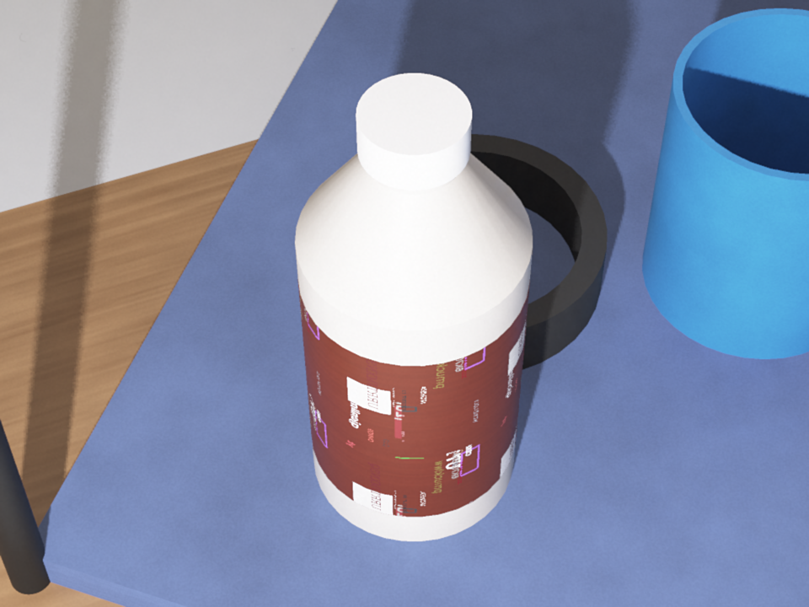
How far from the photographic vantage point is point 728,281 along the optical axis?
0.548 m

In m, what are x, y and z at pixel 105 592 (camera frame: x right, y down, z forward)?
(-0.096, 0.093, 0.528)

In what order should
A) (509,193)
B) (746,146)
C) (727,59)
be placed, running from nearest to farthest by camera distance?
(509,193)
(727,59)
(746,146)

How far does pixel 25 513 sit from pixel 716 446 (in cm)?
22.7

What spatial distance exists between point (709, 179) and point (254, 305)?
0.559 feet

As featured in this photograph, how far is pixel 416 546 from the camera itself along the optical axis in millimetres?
528

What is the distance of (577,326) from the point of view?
575 mm

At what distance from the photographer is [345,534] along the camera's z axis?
53.1 cm

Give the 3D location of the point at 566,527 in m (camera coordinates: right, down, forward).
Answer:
(0.053, 0.073, 0.532)

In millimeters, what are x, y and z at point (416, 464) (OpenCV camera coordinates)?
(4, 49, 494)

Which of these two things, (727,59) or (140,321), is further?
(140,321)

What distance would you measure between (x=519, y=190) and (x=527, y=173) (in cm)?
1.1

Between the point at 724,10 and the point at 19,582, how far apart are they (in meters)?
0.370

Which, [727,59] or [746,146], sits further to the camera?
[746,146]

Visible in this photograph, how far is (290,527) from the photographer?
0.533 m

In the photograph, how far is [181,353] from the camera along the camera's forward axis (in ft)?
1.892

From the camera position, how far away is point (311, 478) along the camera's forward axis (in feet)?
1.786

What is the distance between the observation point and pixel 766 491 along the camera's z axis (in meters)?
0.541

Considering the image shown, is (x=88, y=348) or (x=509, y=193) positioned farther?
(x=88, y=348)

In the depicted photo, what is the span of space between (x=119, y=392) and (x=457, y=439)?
13.9cm

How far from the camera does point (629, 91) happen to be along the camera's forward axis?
0.657 meters

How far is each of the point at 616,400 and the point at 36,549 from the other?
0.199m

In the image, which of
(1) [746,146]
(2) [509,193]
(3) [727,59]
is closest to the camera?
(2) [509,193]
